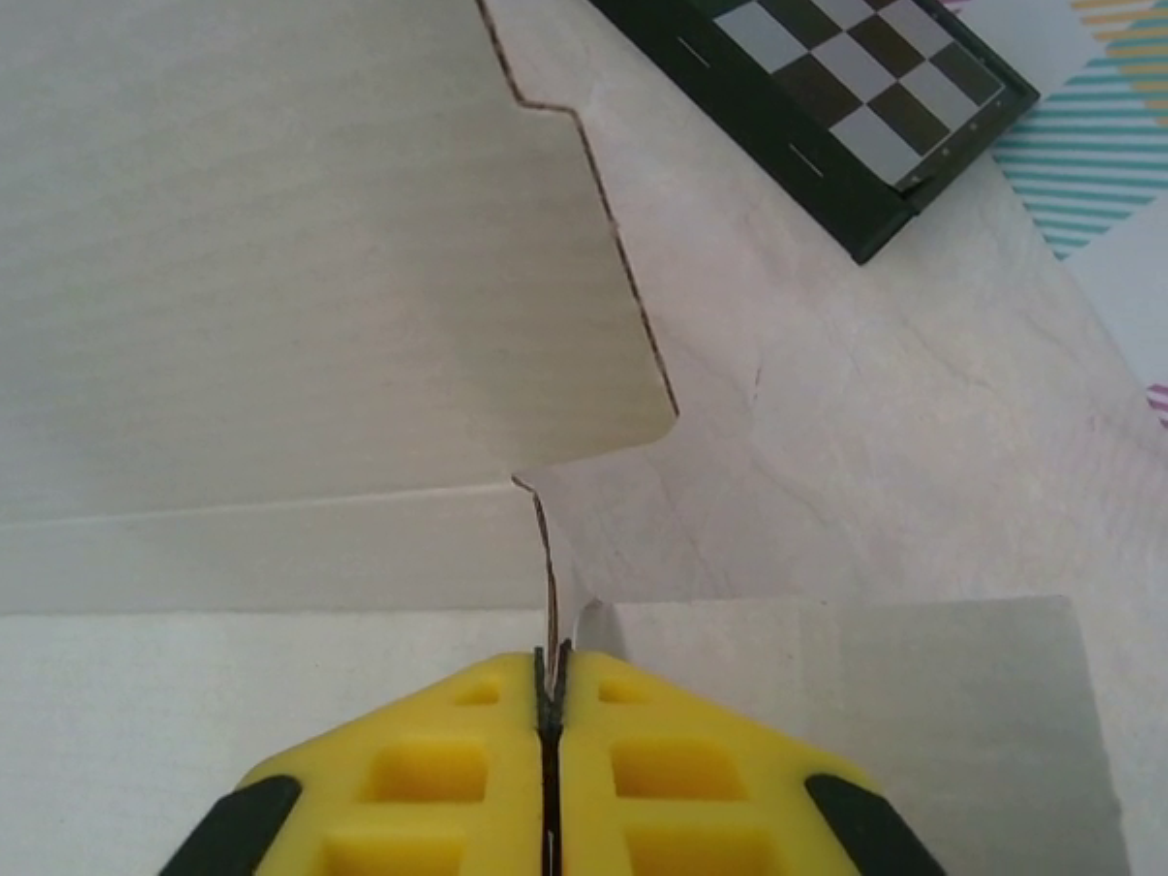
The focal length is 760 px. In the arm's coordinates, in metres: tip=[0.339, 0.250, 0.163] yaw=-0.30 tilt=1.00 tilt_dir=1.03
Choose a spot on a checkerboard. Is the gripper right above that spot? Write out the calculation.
Checkerboard: pixel (851, 47)
Going straight down, the gripper lands at: (364, 771)
Error right in the image ≈ 0.211 m
Error up in the image ≈ 0.350 m
Image right, in the arm's axes = (cos(yaw), sin(yaw)) = (cos(-0.30), sin(-0.30)) = (0.955, -0.296)
Image up, in the arm's axes = (-sin(yaw), cos(yaw)) = (0.296, 0.955)
Move = error right × image right + error up × image up = 0.211 × (0.955, -0.296) + 0.350 × (0.296, 0.955) = (0.305, 0.272) m
Target = tip + move = (0.339, 0.250) + (0.305, 0.272) = (0.644, 0.522) m
Length of the move = √(0.305² + 0.272²) = 0.409 m
Lined up (within 0.02 m)? 0.409 ≥ 0.02, so no
